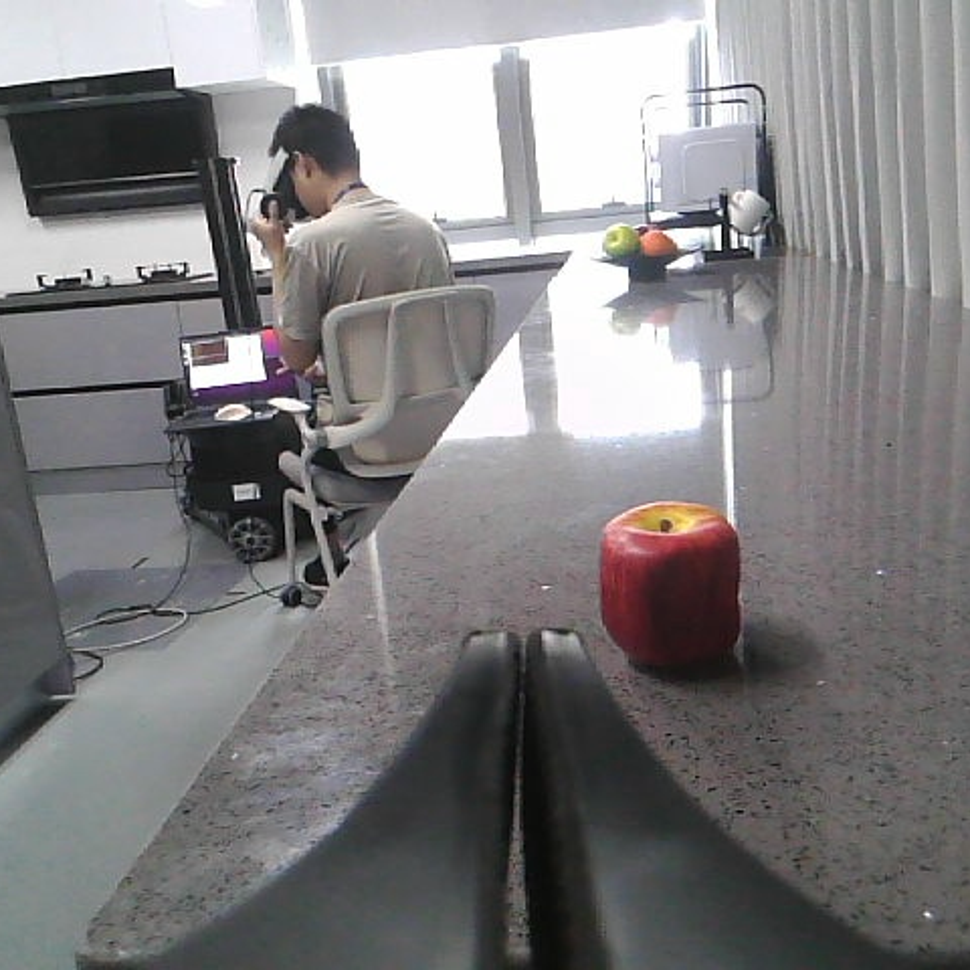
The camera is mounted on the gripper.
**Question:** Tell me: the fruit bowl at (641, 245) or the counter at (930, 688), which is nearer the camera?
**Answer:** the counter

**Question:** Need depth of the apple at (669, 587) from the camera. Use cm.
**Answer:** about 42.0 cm

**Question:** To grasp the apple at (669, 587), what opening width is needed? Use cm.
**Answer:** about 6.0 cm

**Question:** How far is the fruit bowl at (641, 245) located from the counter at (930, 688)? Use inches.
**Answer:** about 77.9 in

